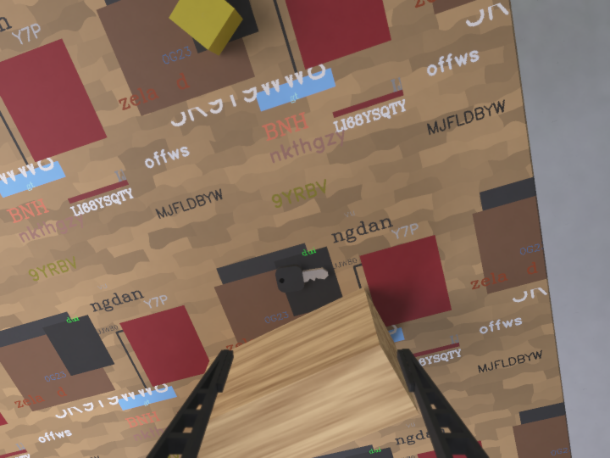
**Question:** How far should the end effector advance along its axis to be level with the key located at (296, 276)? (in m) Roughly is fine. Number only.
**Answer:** 0.10

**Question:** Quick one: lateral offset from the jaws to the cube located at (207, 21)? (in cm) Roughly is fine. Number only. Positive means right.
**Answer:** -6

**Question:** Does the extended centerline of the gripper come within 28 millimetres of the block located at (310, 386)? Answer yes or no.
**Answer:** no

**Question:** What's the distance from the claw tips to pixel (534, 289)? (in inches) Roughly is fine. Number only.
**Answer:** 8

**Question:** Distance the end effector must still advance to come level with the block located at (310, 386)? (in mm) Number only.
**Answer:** 37

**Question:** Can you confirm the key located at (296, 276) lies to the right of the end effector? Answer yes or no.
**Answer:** no

